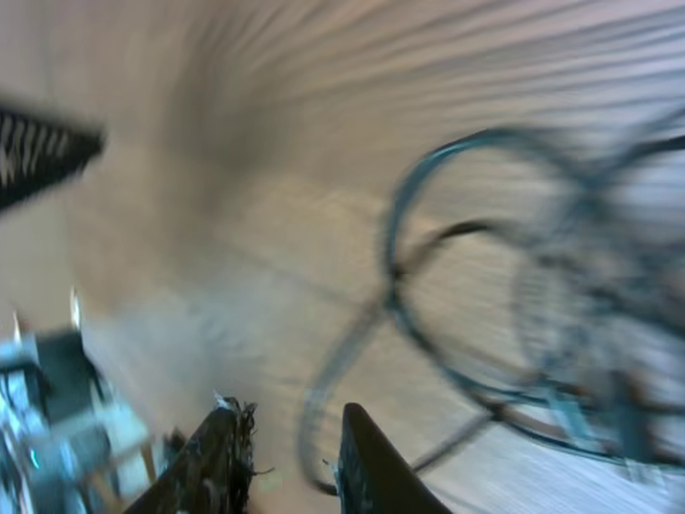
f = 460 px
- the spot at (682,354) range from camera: 20 cm
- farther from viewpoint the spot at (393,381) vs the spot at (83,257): the spot at (83,257)
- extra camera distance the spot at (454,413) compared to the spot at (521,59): 6 cm
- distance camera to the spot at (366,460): 7 cm
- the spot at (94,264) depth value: 73 cm
